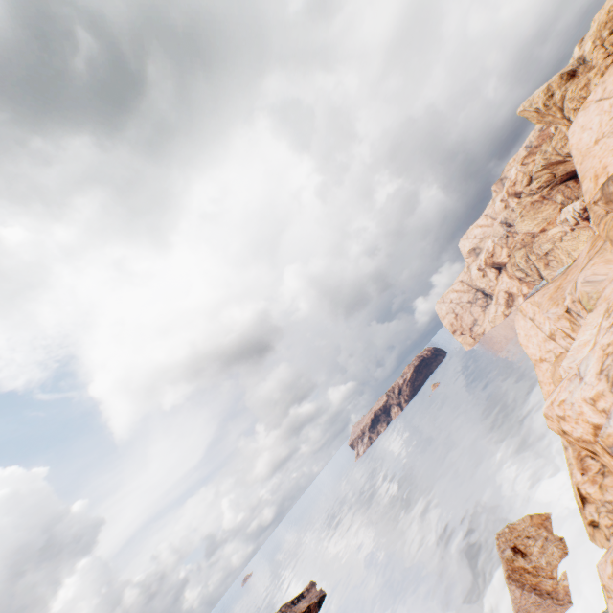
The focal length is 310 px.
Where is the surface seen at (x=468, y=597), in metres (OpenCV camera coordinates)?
(21.63, 38.74, 40.84)

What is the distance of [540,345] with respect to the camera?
3553 centimetres

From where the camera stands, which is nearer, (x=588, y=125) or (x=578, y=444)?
(x=578, y=444)

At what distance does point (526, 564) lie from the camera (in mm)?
35500

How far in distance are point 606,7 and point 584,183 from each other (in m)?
93.9

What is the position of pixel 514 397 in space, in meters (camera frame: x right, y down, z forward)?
(49.40, 21.47, 72.69)

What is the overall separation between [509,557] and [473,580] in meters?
9.10

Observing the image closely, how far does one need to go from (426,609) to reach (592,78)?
11577 centimetres

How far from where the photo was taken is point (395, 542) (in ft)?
235

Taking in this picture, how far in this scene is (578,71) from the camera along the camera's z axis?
262 ft

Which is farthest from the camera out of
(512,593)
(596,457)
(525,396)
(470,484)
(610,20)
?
(610,20)

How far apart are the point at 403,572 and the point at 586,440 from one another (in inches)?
2531

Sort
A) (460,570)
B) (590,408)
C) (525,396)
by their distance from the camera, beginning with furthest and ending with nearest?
(525,396) > (460,570) > (590,408)

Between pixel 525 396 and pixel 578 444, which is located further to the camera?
pixel 525 396

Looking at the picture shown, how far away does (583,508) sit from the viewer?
106ft

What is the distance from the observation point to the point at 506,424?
218 ft

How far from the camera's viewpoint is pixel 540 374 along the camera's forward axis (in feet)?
123

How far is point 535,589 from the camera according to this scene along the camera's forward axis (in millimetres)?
32312

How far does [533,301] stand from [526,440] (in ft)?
117

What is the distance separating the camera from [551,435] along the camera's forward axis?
50531 mm

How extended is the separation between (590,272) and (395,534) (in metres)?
78.3

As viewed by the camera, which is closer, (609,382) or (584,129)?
(609,382)

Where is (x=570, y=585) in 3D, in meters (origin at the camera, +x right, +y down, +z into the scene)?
(26.47, 28.01, 30.75)
